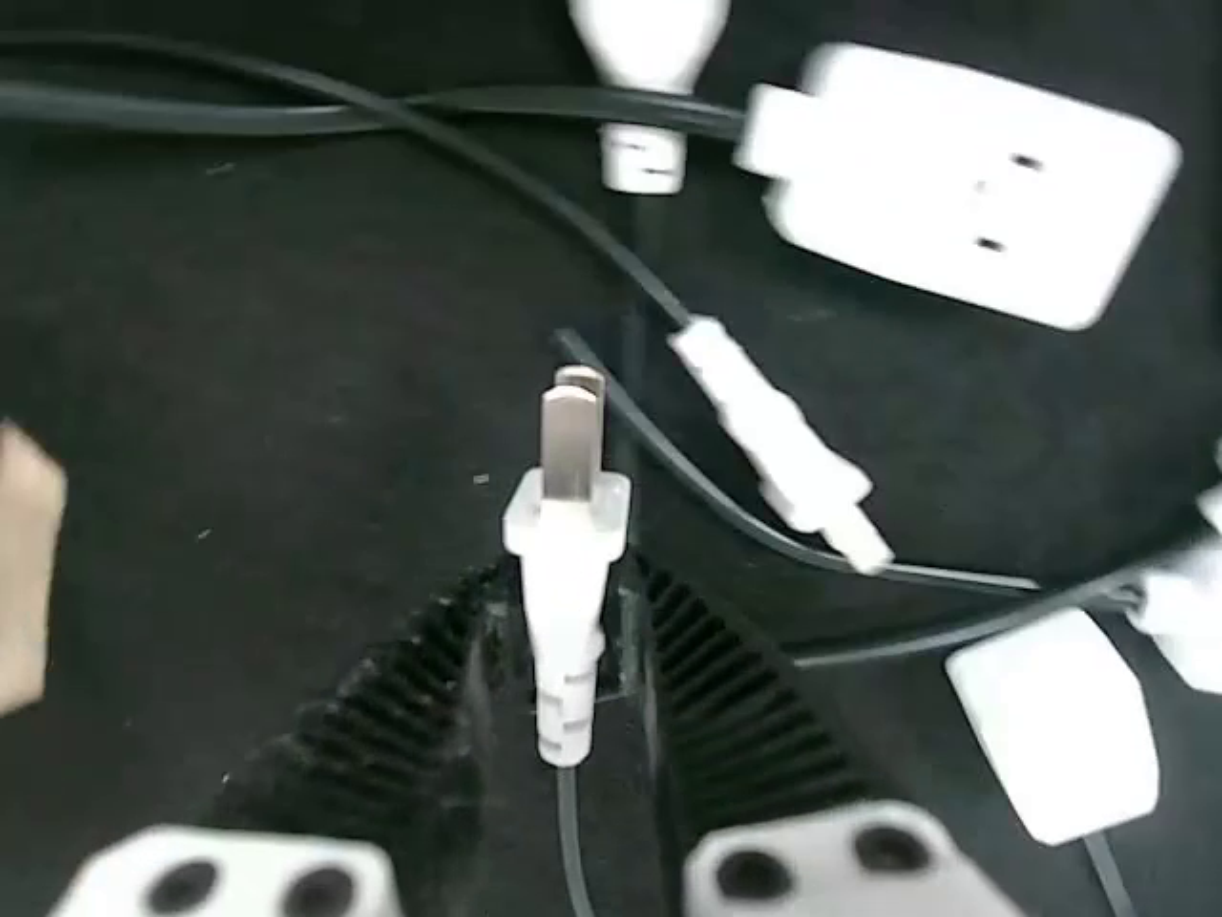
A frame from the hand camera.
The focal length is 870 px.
The white outlet socket at x=961, y=182, length end to end? Use cm.
=> approximately 7 centimetres
